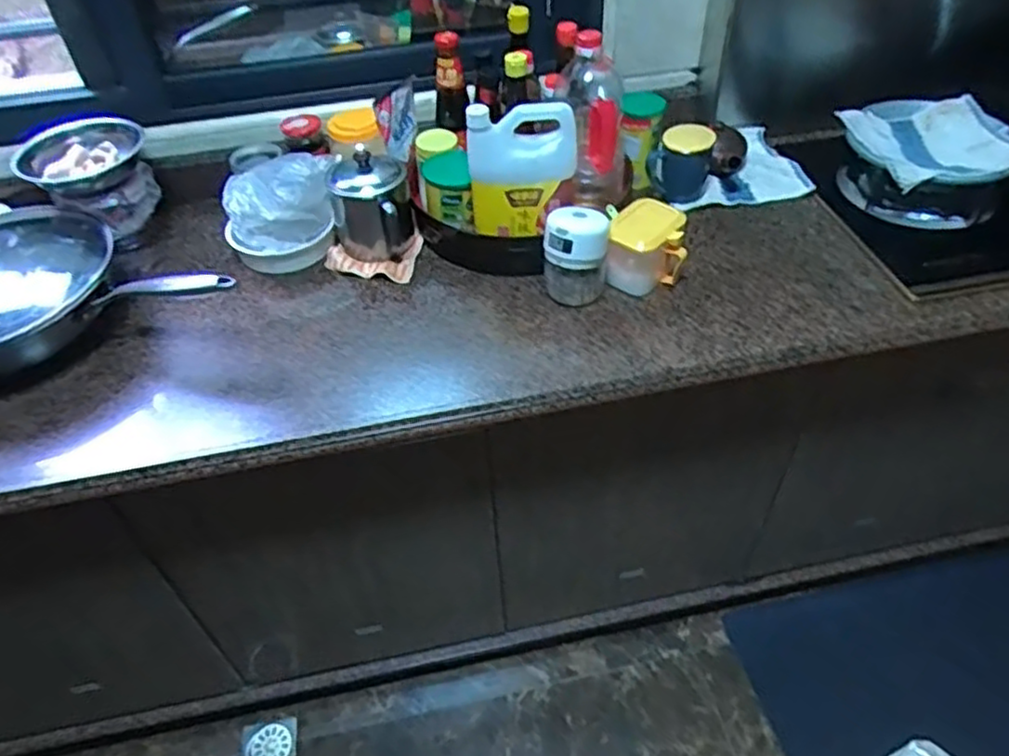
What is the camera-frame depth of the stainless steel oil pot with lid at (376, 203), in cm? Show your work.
Opposite edges: (360, 145), (360, 261)
True size across the view ≈ 17.0 cm
Size in pixels = 261 - 145 = 116 px
Focal length ≈ 730 px
Distance = focal length × true size / size in pixels = 730 × 17.0 / 116 = 107.0 cm
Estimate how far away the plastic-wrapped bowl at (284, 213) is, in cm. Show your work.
Opposite edges: (287, 153), (287, 274)
True size across the view ≈ 18.2 cm
Size in pixels = 274 - 153 = 121 px
Distance = focal length × true size / size in pixels = 730 × 18.2 / 121 = 109.8 cm
